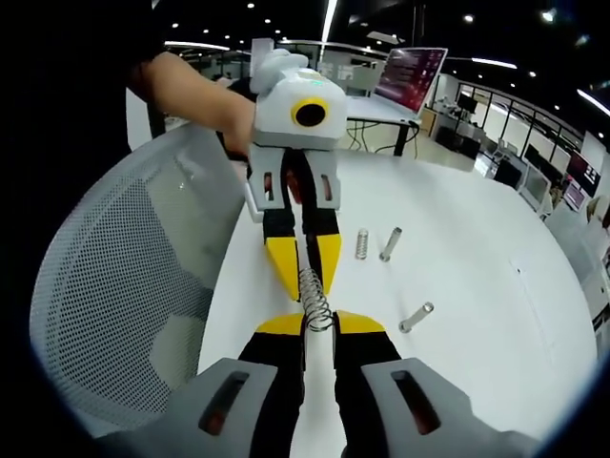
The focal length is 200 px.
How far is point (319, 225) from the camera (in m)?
0.161
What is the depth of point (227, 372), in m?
0.050
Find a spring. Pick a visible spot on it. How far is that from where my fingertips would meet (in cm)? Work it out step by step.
Where the fingertips would meet: pixel (318, 318), depth ≈ 12.5 cm
Spring: pixel (318, 315), depth ≈ 11.8 cm
Ahead = object depth − fingertip depth = 11.8 − 12.5 = -0.7 cm
Right of the fingertips ≈ 0.0 cm
Down from the fingertips ≈ -0.6 cm
Total distance = √(ahead² + right² + down²) = √((-0.7)² + 0.0² + (-0.6)²) = 0.9 cm
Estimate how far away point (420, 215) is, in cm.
37.9
